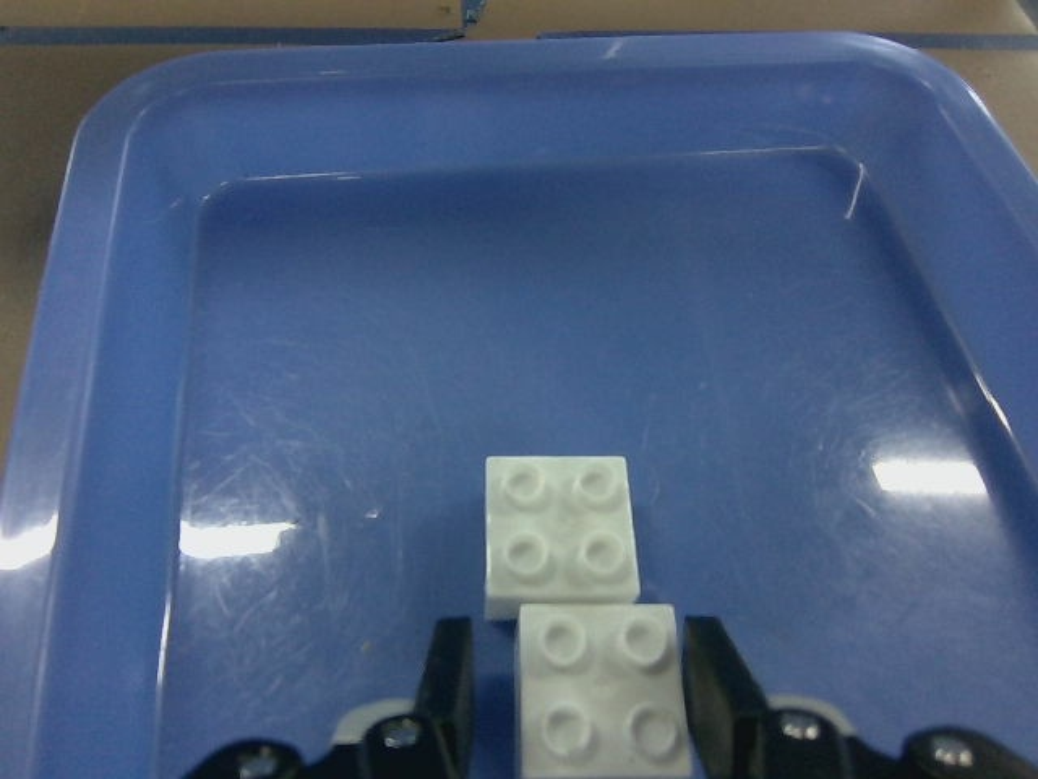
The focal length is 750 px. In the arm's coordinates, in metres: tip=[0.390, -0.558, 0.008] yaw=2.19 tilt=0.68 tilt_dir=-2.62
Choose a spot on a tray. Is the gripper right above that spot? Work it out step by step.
Tray: at (733, 263)
Going straight down, the gripper lands at: (579, 666)
Error right in the picture ≈ 0.053 m
Error up in the picture ≈ 0.118 m
Picture right, in the arm's axes = (cos(yaw), sin(yaw)) = (cos(2.19), sin(2.19)) = (-0.580, 0.814)
Picture up, in the arm's axes = (-sin(yaw), cos(yaw)) = (-0.814, -0.580)
Move = error right × picture right + error up × picture up = 0.053 × (-0.580, 0.814) + 0.118 × (-0.814, -0.580) = (-0.127, -0.025) m
New position = tip + move = (0.390, -0.558) + (-0.127, -0.025) = (0.263, -0.583) m
Length of the move = √((-0.127)² + (-0.025)²) = 0.129 m
Lined up (within 0.02 m)? 0.129 ≥ 0.02, so no
